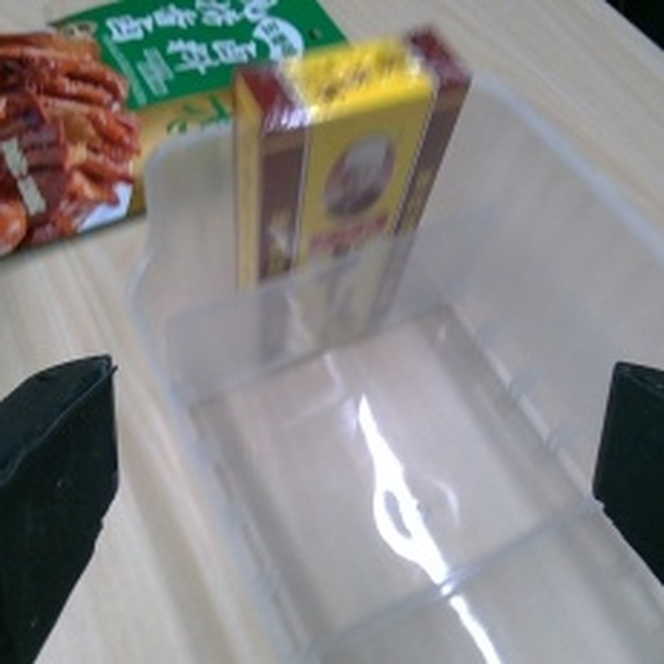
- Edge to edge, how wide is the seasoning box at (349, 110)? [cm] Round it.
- 6 centimeters or so.
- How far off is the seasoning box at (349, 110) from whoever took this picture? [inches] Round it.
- 6 inches or so.
